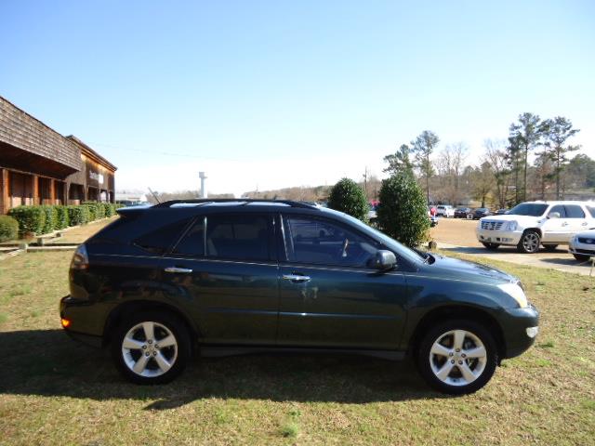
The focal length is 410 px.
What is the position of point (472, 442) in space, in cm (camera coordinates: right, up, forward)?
(125, -156, 293)

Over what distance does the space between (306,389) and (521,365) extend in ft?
7.68

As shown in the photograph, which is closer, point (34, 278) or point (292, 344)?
point (292, 344)

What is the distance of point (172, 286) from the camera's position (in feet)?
12.0

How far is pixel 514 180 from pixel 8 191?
70452 mm

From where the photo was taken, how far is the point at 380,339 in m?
3.65

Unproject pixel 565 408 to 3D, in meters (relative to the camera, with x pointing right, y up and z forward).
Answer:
(2.25, -1.55, 3.46)

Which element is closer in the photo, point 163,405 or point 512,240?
point 163,405

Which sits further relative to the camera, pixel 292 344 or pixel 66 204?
pixel 66 204

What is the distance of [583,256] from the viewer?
12.2 m

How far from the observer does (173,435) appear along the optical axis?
9.67ft

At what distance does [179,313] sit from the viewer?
3715mm

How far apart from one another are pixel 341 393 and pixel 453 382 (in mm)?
994

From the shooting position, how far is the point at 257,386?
3713 mm

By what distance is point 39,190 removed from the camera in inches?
875

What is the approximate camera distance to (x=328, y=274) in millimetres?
3643

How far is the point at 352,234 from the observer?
3.87 meters

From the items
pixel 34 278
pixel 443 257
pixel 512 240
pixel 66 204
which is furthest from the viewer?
pixel 66 204

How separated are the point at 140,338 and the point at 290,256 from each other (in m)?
1.52

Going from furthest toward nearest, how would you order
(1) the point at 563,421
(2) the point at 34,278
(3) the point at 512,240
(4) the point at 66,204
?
(4) the point at 66,204
(3) the point at 512,240
(2) the point at 34,278
(1) the point at 563,421

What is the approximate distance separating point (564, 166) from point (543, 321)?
65.3m

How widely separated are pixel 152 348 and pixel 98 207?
30.6 metres

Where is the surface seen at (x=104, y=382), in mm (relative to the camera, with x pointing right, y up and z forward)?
(-1744, -1442, 3732)
